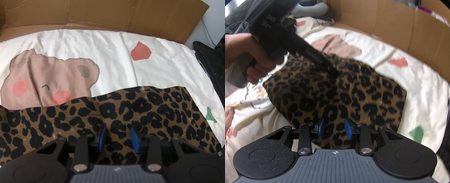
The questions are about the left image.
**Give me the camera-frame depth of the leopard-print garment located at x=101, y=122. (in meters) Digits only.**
0.151

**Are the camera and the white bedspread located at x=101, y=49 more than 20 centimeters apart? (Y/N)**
Y

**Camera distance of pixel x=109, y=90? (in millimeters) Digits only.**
213

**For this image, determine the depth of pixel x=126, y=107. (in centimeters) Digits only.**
16.3

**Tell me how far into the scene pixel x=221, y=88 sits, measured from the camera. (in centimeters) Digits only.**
26.7

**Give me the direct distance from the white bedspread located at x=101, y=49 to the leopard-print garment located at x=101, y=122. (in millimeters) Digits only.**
183

